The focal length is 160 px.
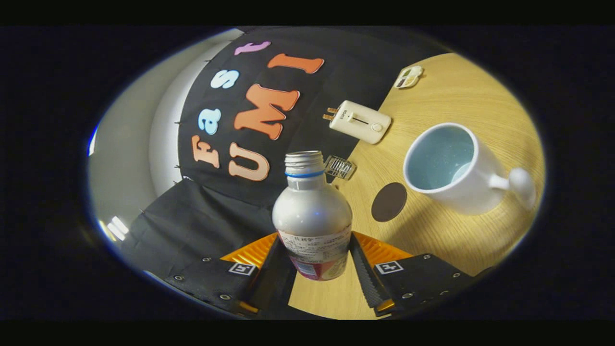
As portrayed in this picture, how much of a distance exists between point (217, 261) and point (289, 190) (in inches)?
3.00

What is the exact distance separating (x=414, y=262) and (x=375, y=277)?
0.026 meters

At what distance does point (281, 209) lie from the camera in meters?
0.107

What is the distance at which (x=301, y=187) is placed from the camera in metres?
0.105

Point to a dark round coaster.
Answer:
(389, 202)

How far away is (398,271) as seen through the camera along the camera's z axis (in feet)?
0.199

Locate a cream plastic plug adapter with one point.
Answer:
[360, 121]

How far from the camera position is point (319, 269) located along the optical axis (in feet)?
0.379

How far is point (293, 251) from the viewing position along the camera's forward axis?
0.369 ft

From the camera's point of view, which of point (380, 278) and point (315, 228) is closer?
point (380, 278)

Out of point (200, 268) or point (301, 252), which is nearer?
point (200, 268)

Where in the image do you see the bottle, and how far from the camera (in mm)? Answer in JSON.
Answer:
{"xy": [312, 216], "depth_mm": 99}

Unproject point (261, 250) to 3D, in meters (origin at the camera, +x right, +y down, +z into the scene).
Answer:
(-0.037, 0.062, 0.104)

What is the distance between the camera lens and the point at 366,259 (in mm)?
88

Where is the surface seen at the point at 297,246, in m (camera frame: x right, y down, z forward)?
(-0.009, 0.057, 0.107)

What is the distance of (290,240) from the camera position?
0.106 meters

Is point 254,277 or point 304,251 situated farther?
point 304,251

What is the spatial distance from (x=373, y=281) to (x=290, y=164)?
96 mm

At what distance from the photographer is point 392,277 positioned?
0.187 ft

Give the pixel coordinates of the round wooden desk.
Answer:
(461, 100)

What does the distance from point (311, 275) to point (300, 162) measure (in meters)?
0.118
